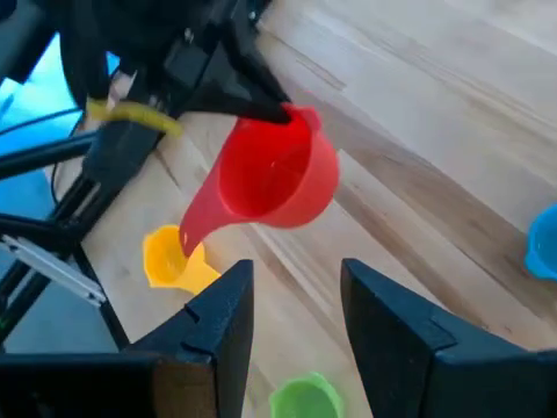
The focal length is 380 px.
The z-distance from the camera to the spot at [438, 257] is 343mm.
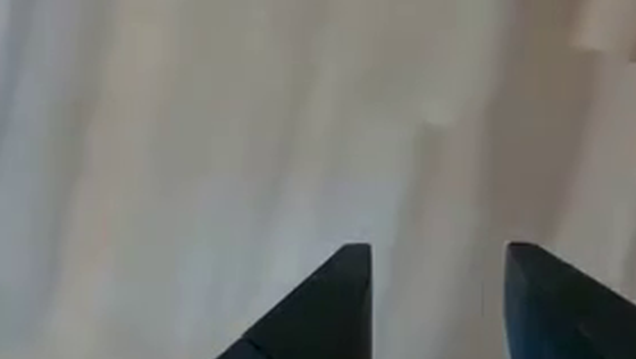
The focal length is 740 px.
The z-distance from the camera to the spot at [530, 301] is 91mm.
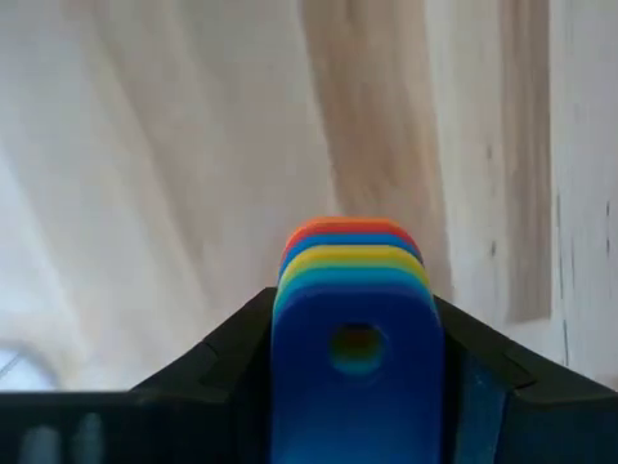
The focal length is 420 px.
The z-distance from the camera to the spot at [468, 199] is 175mm.
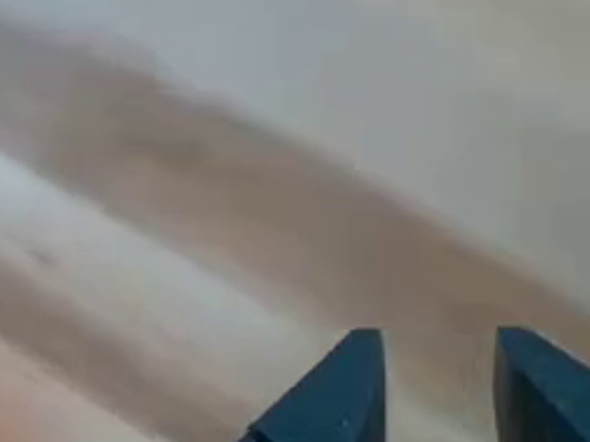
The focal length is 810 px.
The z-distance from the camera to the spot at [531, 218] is 210mm.
